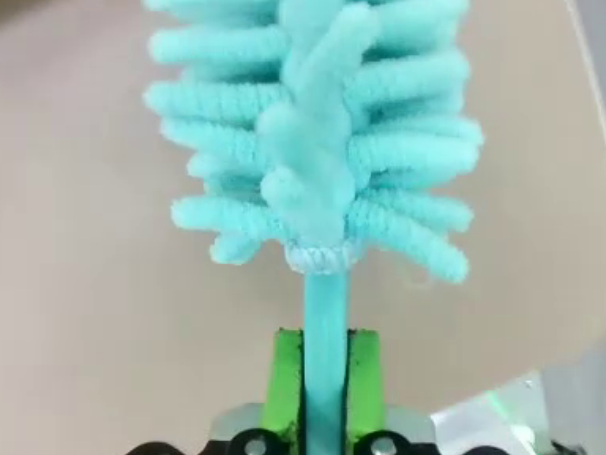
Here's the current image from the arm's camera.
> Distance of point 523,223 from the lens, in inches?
Around 17.1 in.
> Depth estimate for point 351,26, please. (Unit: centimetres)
The depth is 9.5 cm.
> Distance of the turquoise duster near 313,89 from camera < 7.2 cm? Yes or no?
No
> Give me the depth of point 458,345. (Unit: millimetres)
449 mm.
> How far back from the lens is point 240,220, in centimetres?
11.5 cm from the camera.
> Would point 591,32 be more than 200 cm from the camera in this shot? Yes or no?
No
